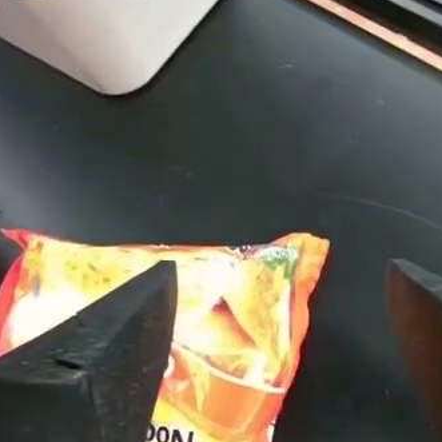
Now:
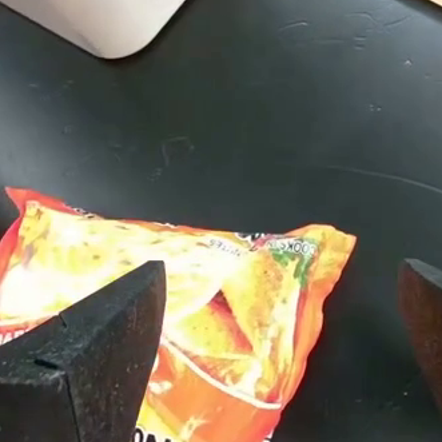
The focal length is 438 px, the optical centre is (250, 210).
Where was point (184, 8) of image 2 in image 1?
[180, 50]
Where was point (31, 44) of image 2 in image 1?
[35, 80]
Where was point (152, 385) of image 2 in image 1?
[168, 385]
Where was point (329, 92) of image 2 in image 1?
[313, 128]
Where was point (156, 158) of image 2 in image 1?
[158, 186]
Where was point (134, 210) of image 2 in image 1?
[137, 234]
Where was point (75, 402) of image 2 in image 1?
on the gripper
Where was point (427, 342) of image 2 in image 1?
on the gripper
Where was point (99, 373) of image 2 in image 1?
on the gripper
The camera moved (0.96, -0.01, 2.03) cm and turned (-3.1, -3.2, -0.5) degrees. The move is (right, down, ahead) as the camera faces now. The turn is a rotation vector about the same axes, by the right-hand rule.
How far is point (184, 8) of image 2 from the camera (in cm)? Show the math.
Match in image 1: (180, 50)
Lens distortion: small
Without the rotation = (180, 50) rotated by (3.1, 3.2, 0.5) degrees = (205, 23)
Shift in x = 205 − 184 = 21 px
Pixels from centre = 205 − 250 = -45 px
Depth = (focal length × move right − pixels from centre × move ahead) ÷ shift = (438 × 0.96 − (-45) × 2.03) ÷ 21 = (420.48 − (-91.35)) ÷ 21 = 511.83 ÷ 21 = 24.4 cm
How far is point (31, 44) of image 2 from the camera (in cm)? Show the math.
Match in image 1: (35, 80)
Lens distortion: small
Without the rotation = (35, 80) rotated by (3.1, 3.2, 0.5) degrees = (62, 56)
Shift in x = 62 − 31 = 31 px
Pixels from centre = 62 − 250 = -188 px
Depth = (focal length × move right − pixels from centre × move ahead) ÷ shift = (438 × 0.96 − (-188) × 2.03) ÷ 31 = (420.48 − (-381.64)) ÷ 31 = 802.12 ÷ 31 = 25.9 cm
